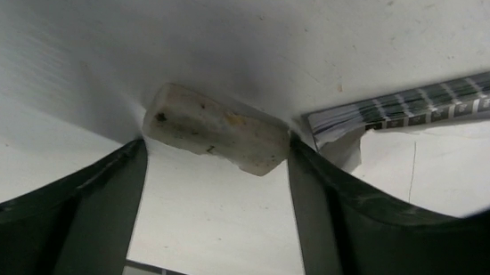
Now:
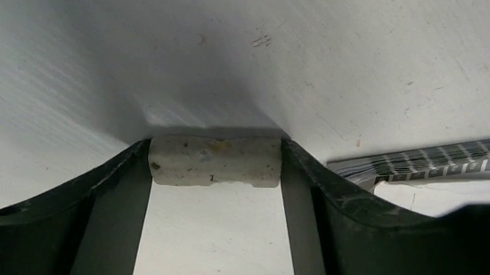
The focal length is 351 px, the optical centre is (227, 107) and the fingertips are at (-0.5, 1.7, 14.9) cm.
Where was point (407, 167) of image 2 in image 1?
[401, 111]
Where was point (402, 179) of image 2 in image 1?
[398, 125]
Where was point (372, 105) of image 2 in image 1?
[349, 38]
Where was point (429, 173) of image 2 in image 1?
[432, 116]
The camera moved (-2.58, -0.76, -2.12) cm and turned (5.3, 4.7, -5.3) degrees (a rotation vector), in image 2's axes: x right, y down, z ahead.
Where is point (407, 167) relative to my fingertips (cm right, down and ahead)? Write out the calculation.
Match in image 1: (401, 111)
Lens distortion: small
With the camera's turn undone = (401, 111) rotated by (-5.3, -4.7, 5.3) degrees = (365, 157)
Parallax in x = 365 − 407 = -42 px
Pixels from centre = 365 − 227 = 138 px
Depth = (focal length × move right − pixels from centre × move ahead) / parallax = (351 × (-2.58) − 138 × (-2.12)) / (-42) = (-905.58 − (-292.56)) / (-42) = -613.02 / (-42) = 14.6 cm
Right of the camera = (x − centre x) × depth / focal length = (407 − 227) × 14.6 / 351 = 7.5 cm
Down from the camera = (y − centre y) × depth / focal length = (167 − 107) × 14.6 / 351 = 2.5 cm
Offset = (right, down, depth) − fingertips = (7.5, 2.5, 14.6) − (-0.5, 1.7, 14.9) = (8.0, 0.8, -0.3) cm
Between the fingers? no
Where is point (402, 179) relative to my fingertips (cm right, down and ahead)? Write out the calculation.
Match in image 1: (398, 125)
Lens distortion: small
With the camera's turn undone = (398, 125) rotated by (-5.3, -4.7, 5.3) degrees = (362, 171)
Parallax in x = 362 − 402 = -40 px
Pixels from centre = 362 − 227 = 135 px
Depth = (focal length × move right − pixels from centre × move ahead) / parallax = (351 × (-2.58) − 135 × (-2.12)) / (-40) = (-905.58 − (-286.2)) / (-40) = -619.38 / (-40) = 15.5 cm
Right of the camera = (x − centre x) × depth / focal length = (402 − 227) × 15.5 / 351 = 7.7 cm
Down from the camera = (y − centre y) × depth / focal length = (179 − 107) × 15.5 / 351 = 3.2 cm
Offset = (right, down, depth) − fingertips = (7.7, 3.2, 15.5) − (-0.5, 1.7, 14.9) = (8.2, 1.5, 0.6) cm
Between the fingers? no
